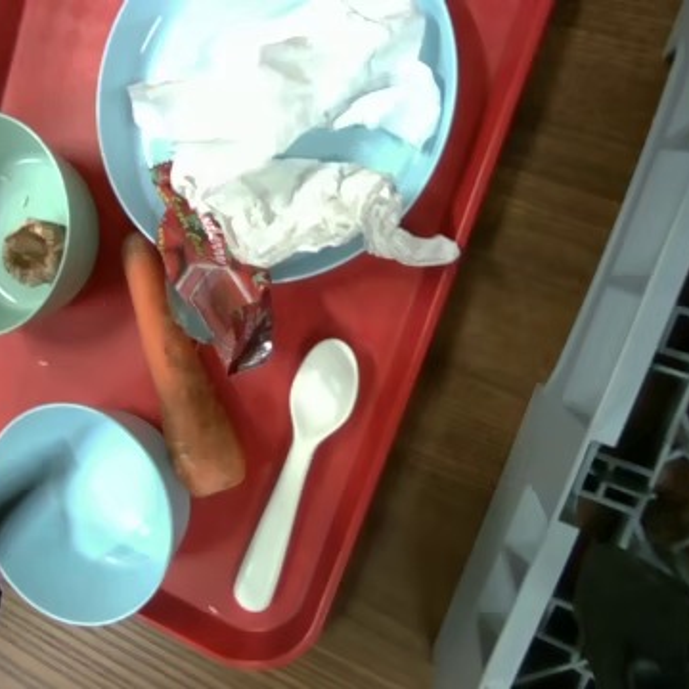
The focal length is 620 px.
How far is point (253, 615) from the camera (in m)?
0.347
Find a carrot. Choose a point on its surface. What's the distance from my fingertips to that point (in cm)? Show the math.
Where the fingertips would meet: at (279, 571), depth ≈ 9.5 cm
Carrot: at (203, 446), depth ≈ 31.1 cm
Forward = object depth − fingertip depth = 31.1 − 9.5 = 21.6 cm
Right of the fingertips ≈ -3.8 cm
Down from the fingertips ≈ 1.7 cm
Total distance = √(forward² + right² + down²) = √(21.6² + (-3.8)² + 1.7²) = 22.0 cm
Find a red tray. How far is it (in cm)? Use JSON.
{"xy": [67, 360], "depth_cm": 37.2}
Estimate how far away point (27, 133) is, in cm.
31.8
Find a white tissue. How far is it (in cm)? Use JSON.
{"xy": [293, 209], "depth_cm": 28.7}
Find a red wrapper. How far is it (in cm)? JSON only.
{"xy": [221, 286], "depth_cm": 30.5}
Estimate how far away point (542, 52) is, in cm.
28.6
